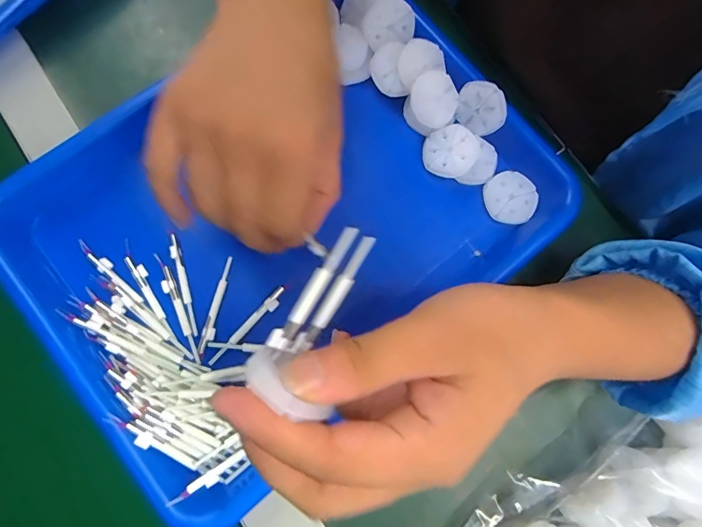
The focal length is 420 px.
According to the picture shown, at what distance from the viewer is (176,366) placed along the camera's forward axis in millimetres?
263

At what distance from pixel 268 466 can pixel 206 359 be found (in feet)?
0.393

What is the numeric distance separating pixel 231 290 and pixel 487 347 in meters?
0.174

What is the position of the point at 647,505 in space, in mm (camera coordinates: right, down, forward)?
(175, 142, 257)

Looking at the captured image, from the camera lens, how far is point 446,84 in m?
0.295

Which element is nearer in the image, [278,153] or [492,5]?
[278,153]

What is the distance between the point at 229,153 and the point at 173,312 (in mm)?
125

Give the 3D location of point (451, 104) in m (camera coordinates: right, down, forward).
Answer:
(0.072, -0.114, 0.298)

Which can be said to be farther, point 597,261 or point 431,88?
point 431,88

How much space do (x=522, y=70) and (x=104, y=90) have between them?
1.028 feet

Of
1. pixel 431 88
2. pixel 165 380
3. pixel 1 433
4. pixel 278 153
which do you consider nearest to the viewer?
pixel 278 153

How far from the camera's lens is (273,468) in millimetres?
167

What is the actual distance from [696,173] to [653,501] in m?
0.194

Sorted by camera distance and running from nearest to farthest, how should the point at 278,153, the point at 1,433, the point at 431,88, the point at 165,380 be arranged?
1. the point at 278,153
2. the point at 165,380
3. the point at 431,88
4. the point at 1,433

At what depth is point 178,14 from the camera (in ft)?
1.073

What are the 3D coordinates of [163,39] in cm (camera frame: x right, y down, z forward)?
(-14.5, -17.4, 31.8)

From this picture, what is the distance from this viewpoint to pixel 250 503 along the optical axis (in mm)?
242

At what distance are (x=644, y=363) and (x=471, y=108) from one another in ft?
0.634

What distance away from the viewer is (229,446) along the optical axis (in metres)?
0.256

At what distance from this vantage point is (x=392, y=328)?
17.5 centimetres

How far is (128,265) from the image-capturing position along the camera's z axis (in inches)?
10.85

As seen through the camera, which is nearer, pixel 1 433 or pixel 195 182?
pixel 195 182

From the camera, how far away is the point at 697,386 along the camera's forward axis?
0.692ft
